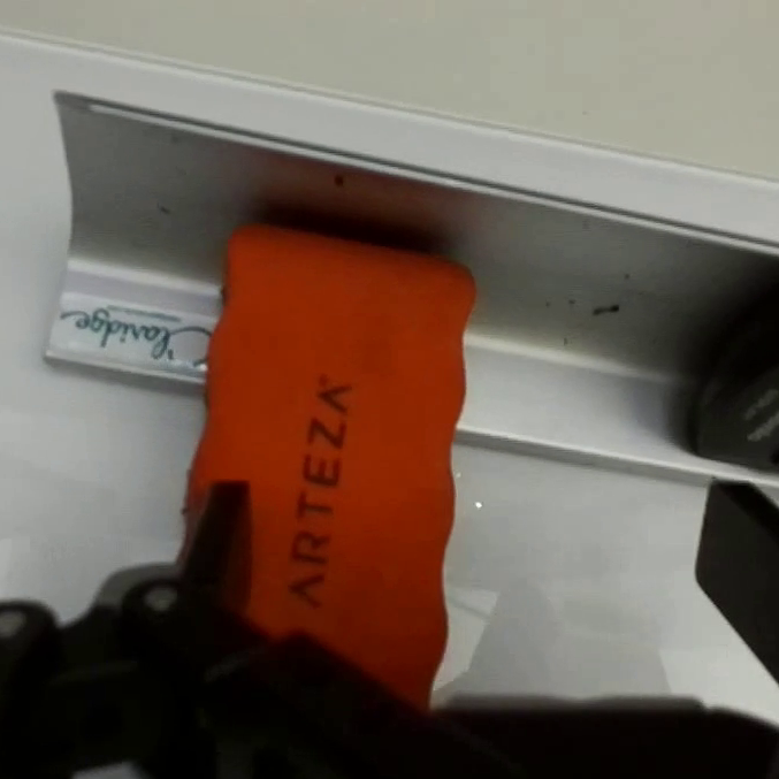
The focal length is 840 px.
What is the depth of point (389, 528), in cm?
16.2
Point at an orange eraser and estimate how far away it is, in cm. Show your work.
Position in the image: (334, 392)
Edge pixels: (200, 443), (453, 481)
Size in pixels = sqrt((453 - 200)^2 + (481 - 443)^2) = 256 px
Actual size ≈ 5.0 cm
Distance from the camera = focal length * actual size / size in pixels = 840 * 5.0 / 256 = 16.4 cm
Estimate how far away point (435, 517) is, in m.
0.164
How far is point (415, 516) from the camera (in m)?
0.164
